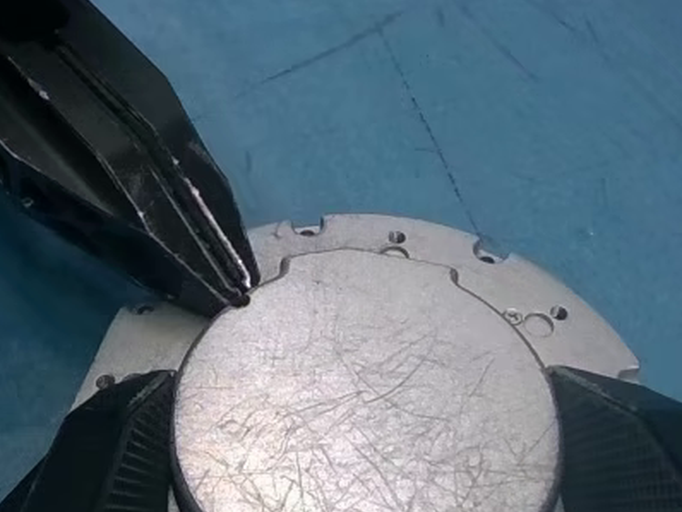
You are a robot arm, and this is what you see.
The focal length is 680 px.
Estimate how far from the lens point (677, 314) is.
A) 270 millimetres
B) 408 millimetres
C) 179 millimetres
C
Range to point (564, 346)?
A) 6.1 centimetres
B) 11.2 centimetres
B
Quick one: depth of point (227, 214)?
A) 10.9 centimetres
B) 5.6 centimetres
A
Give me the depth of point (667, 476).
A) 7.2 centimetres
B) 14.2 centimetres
A
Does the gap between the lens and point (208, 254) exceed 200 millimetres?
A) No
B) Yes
A
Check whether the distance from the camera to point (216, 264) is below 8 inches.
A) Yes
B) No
A
